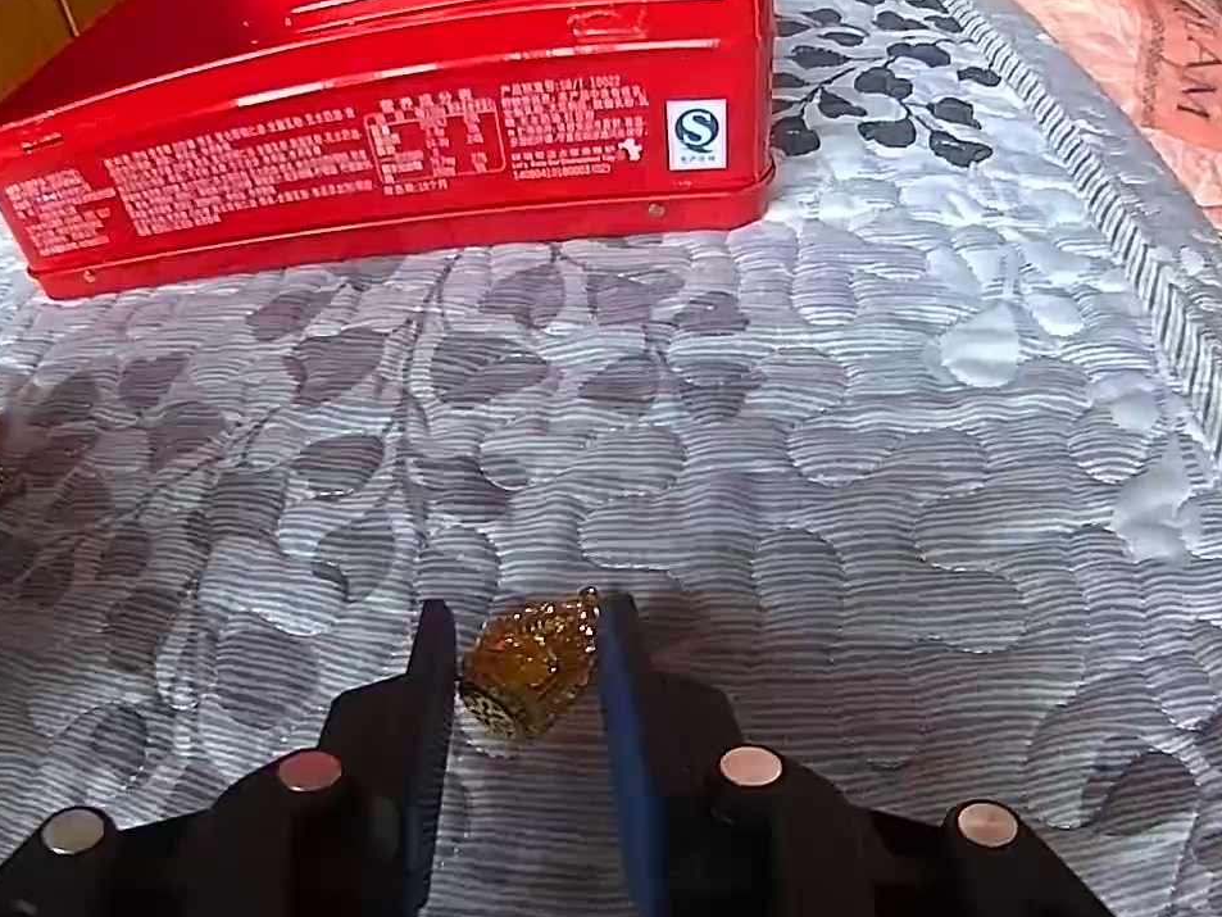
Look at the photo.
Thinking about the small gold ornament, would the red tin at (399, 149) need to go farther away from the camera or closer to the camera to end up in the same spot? Closer
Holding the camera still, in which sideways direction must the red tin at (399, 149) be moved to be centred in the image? Right
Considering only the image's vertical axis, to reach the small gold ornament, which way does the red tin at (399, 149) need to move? Down
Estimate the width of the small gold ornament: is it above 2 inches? No
